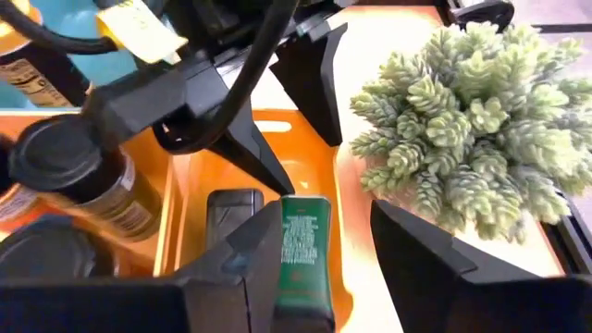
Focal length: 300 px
Query: Please report the distance between the lens and the green tin near (302, 254). (in cm)
Result: 13.8 cm
Query: am i right that the spot at pixel (277, 101) is further from camera than the black box near (231, 212)
Write 1 for yes and 0 for no.
Result: 1
Query: Give me the depth of the spot at pixel (55, 212). (in cm)
Result: 17.6 cm
Query: From the camera, how far is the spot at pixel (429, 245) (cm)?
Result: 7.2 cm
Query: Tell me: the spot at pixel (536, 18) or the spot at pixel (426, 131), which is nearer the camera?
Result: The spot at pixel (426, 131)
